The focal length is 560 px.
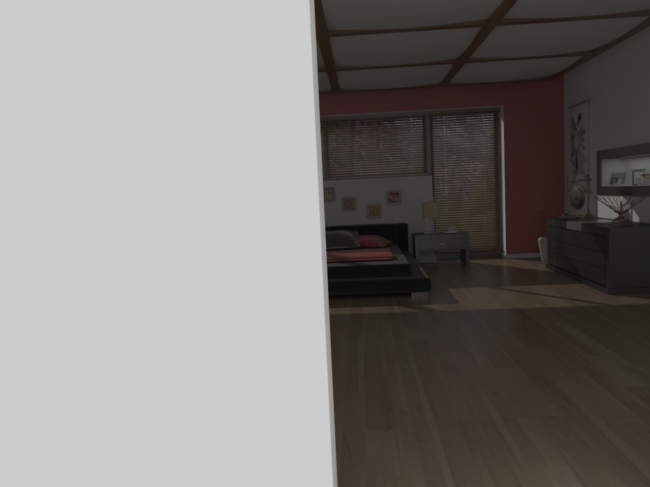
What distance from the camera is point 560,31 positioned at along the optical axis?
16.0 ft

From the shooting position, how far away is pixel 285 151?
4.98ft

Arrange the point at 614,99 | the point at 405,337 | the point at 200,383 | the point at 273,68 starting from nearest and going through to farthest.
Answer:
the point at 273,68 < the point at 200,383 < the point at 405,337 < the point at 614,99

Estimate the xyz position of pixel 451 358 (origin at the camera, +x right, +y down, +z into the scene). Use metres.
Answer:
(0.78, 0.71, 3.46)

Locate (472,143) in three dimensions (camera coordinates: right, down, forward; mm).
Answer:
(2072, -1403, 7902)

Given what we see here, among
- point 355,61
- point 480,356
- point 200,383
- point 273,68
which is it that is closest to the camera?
point 273,68

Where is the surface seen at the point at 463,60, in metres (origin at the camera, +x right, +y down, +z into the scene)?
(1.46, -1.93, 5.94)

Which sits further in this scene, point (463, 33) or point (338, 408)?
point (463, 33)

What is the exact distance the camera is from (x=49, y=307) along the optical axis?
5.25 ft

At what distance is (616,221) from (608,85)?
5.31ft

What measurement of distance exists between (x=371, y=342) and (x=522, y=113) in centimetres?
505

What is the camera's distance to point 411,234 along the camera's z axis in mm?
7790

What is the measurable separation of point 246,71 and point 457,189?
6.81 m

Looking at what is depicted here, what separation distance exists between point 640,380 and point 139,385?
2.57 m

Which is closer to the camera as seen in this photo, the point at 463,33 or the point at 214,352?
the point at 214,352

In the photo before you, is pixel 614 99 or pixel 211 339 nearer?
pixel 211 339

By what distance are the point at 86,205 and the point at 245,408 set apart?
0.72m

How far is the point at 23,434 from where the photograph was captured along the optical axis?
164 centimetres

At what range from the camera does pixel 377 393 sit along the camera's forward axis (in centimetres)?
293

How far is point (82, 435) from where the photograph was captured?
1632 millimetres

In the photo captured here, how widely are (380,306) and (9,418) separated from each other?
371 centimetres

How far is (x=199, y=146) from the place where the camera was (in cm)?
153

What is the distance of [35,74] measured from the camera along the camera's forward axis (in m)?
1.54
